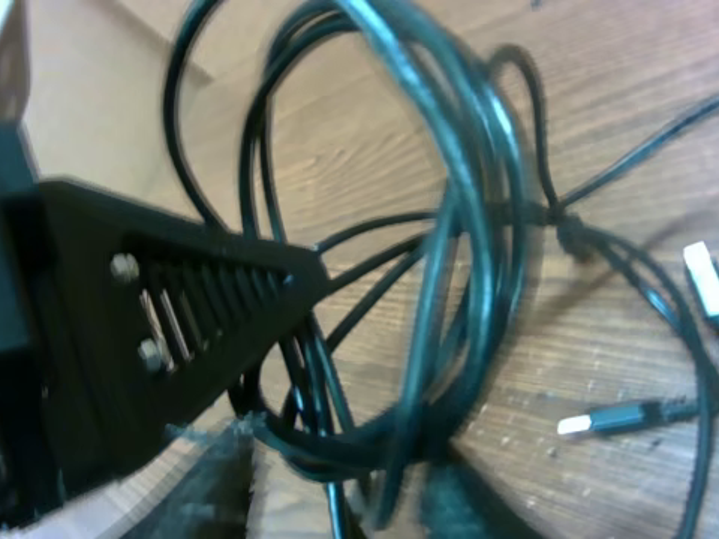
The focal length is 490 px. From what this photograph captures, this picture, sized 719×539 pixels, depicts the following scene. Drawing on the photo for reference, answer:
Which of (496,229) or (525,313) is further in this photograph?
(525,313)

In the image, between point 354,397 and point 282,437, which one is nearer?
point 282,437

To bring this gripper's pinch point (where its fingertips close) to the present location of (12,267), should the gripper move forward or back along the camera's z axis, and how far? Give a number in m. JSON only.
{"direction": "back", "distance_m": 0.023}

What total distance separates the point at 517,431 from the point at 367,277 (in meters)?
0.153

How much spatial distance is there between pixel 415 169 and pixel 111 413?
306mm

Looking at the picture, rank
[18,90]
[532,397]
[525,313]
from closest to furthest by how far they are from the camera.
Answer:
[18,90]
[532,397]
[525,313]

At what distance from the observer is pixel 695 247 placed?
0.704 ft

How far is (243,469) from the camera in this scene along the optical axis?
7.7 cm

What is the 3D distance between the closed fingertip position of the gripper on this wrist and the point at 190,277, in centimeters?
5.9

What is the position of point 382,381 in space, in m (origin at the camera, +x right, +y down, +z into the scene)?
(0.014, 0.069, 0.302)

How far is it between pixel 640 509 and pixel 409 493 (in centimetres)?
10.9

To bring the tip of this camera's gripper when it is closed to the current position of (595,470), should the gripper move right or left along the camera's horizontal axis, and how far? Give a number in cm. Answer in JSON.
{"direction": "right", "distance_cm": 10.1}

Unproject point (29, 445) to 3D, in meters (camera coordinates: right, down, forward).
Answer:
(-0.057, 0.031, 0.082)

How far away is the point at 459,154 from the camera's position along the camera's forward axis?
3.04 inches

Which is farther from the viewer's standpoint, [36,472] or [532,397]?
[532,397]

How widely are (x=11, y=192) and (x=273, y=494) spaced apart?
0.293 meters

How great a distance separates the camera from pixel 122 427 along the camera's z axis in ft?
0.300

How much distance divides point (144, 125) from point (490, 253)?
0.889 meters

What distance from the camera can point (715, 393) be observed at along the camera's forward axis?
188 mm

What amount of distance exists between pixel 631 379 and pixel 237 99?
658 millimetres

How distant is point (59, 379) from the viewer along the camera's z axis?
8.9cm

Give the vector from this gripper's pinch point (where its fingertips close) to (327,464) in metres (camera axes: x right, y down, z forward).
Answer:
(-0.004, 0.008, 0.011)

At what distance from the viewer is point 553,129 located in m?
0.294

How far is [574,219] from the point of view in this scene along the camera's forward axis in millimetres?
260

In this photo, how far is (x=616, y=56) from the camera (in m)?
0.286

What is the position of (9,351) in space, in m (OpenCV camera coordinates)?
(-0.049, 0.011, 0.067)

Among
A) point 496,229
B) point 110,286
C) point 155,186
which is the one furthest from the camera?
point 155,186
